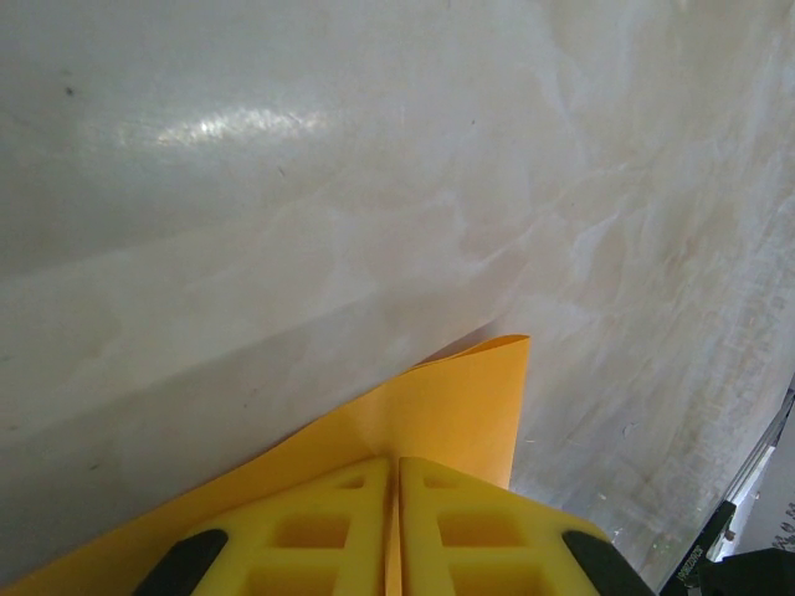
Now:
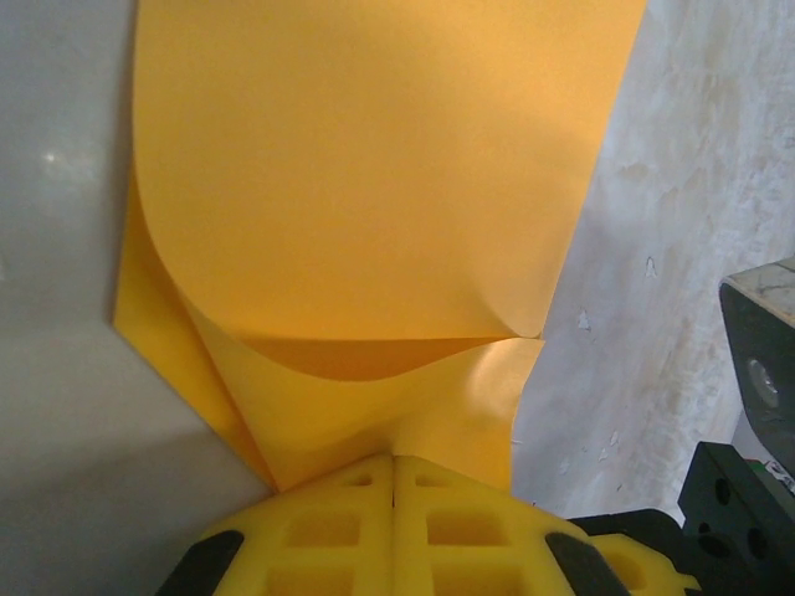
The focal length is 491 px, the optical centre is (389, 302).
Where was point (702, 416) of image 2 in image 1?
[742, 401]
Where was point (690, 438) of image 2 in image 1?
[727, 429]
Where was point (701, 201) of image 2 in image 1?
[691, 322]
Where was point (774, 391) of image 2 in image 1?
out of view
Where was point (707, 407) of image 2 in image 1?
[748, 391]
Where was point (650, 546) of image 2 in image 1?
out of view
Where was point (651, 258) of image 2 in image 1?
[628, 424]
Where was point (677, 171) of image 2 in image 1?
[646, 351]
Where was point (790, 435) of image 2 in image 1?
out of view
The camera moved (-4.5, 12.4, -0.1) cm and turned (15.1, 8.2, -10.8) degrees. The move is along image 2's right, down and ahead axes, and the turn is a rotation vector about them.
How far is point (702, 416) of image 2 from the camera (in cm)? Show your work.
In image 1: (742, 401)
Lens distortion: small
With the camera's turn undone = (742, 401) rotated by (-15.1, -8.2, 10.8) degrees = (639, 592)
Shift in y = 592 - 416 = 176 px
Pixels from centre = 592 - 302 = 290 px
Depth = (focal length * move down - pixels from centre * move ahead) / shift = (491 * 12.4 - 290 * (-0.1)) / 176 = (6088.4 - (-29)) / 176 = 6117.4 / 176 = 34.8 cm
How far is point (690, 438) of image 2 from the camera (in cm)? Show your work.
In image 1: (727, 429)
Lens distortion: small
With the camera's turn undone = (727, 429) rotated by (-15.1, -8.2, 10.8) degrees = (624, 623)
Shift in y = 623 - 438 = 185 px
Pixels from centre = 623 - 302 = 321 px
Depth = (focal length * move down - pixels from centre * move ahead) / shift = (491 * 12.4 - 321 * (-0.1)) / 185 = (6088.4 - (-32.1)) / 185 = 6120.5 / 185 = 33.1 cm
